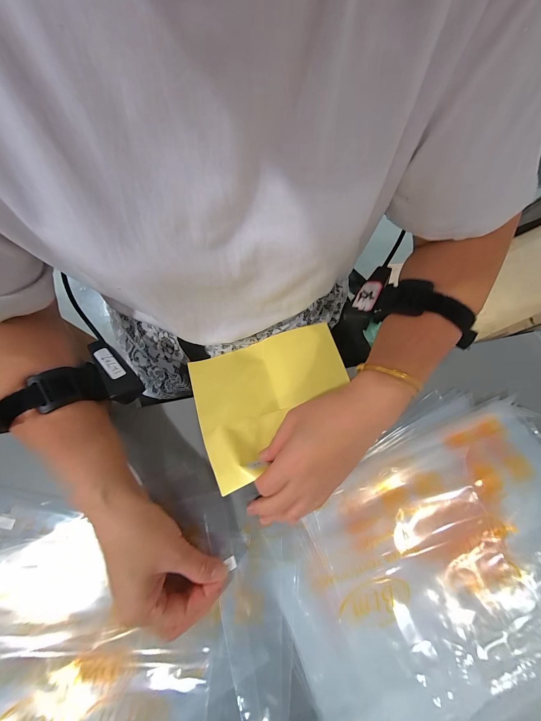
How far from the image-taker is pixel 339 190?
18.0 cm

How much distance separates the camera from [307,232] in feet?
0.669

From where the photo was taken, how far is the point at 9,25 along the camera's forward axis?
10.4 cm

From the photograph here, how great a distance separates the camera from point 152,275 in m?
0.203

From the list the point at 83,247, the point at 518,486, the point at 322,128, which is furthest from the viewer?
the point at 518,486

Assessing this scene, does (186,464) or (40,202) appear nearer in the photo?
(40,202)

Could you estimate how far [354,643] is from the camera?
0.845 ft

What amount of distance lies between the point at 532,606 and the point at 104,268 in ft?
1.649

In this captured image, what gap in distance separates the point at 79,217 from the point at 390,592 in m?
0.419

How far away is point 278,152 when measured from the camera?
0.162 metres

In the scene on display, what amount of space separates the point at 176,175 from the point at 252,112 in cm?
5.5

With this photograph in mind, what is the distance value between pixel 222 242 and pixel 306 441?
183mm

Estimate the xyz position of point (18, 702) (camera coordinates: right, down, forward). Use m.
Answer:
(-0.222, 0.302, 0.234)

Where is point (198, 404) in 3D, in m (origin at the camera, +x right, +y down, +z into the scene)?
(-0.087, 0.053, 0.320)

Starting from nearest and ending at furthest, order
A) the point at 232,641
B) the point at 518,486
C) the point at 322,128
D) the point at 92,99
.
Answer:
the point at 92,99
the point at 322,128
the point at 232,641
the point at 518,486

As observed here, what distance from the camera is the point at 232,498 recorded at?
29.6 cm

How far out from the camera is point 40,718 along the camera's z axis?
0.758ft

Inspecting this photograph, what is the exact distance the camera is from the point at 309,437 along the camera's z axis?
0.242 meters

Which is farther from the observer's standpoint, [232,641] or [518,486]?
[518,486]

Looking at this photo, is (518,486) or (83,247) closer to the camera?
(83,247)

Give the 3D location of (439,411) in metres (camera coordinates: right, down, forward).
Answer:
(0.211, 0.064, 0.332)

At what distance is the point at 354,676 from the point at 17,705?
30.2 centimetres

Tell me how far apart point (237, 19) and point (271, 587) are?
0.409 metres
